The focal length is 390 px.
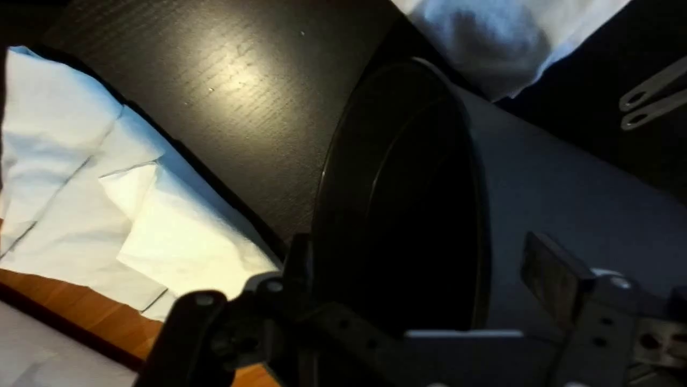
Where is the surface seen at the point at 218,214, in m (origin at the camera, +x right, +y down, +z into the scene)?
(-0.127, 0.019, 0.393)

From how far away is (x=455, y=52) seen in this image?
1.071ft

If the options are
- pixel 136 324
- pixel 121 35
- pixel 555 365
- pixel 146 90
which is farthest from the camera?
pixel 136 324

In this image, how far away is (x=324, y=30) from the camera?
0.330 m

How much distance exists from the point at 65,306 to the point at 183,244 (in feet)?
4.845

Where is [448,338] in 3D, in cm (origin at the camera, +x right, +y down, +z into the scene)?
(2.5, 3.5, 9.6)

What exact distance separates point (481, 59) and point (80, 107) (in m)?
0.346

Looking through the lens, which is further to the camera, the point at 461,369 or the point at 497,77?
the point at 497,77

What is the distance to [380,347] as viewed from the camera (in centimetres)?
8.4

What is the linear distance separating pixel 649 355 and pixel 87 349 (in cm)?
190.5

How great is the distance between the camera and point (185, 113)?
0.368 m

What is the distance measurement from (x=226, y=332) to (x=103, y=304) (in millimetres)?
1702

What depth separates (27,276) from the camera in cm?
142.4

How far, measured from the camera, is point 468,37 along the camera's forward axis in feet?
1.035

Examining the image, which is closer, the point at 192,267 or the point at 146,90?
the point at 146,90

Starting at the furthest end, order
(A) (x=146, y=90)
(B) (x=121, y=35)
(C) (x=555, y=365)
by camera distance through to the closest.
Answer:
1. (A) (x=146, y=90)
2. (B) (x=121, y=35)
3. (C) (x=555, y=365)

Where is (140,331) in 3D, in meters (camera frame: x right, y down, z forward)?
(-0.830, 0.550, 1.597)

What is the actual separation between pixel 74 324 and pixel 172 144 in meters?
1.594

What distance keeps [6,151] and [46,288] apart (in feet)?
4.622

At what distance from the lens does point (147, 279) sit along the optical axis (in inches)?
17.54

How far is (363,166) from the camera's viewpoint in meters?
0.389

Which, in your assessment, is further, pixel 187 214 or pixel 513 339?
pixel 187 214

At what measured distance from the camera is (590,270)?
12.6 cm
